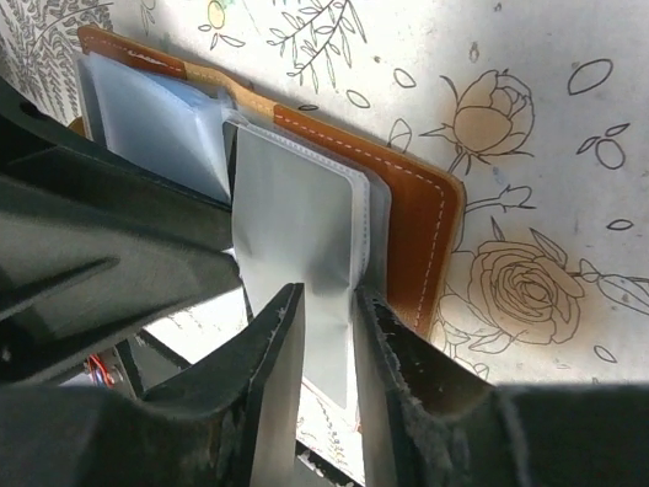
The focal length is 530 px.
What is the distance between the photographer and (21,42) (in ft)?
0.930

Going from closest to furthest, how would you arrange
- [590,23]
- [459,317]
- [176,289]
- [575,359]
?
[590,23]
[575,359]
[459,317]
[176,289]

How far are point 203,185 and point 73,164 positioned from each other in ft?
0.132

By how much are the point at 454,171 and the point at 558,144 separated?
0.081 feet

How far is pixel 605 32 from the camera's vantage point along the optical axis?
3.30 inches

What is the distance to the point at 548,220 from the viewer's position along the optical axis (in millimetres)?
105

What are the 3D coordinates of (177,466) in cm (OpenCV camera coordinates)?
(-1.3, 1.9, 4.6)

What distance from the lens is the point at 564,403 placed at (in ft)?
0.106

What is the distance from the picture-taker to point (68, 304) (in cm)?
15.8

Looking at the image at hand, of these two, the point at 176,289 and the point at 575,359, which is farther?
the point at 176,289

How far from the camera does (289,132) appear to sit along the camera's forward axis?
0.146m

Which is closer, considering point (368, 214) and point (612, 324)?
point (612, 324)

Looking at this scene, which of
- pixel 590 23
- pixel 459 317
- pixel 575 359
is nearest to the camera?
pixel 590 23

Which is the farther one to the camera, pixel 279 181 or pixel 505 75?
pixel 279 181

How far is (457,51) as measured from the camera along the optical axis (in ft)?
0.340

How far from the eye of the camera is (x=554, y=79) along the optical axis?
0.093m

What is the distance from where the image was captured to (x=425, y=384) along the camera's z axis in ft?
0.256

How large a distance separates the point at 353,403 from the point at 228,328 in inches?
3.21

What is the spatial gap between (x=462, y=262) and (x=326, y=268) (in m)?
0.039

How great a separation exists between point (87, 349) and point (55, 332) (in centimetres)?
1.2

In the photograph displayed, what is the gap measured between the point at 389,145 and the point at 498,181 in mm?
29

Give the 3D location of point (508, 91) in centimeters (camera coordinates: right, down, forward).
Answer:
(3.5, -2.9, 10.0)

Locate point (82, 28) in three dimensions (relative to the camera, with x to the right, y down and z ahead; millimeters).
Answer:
(-97, -86, 210)
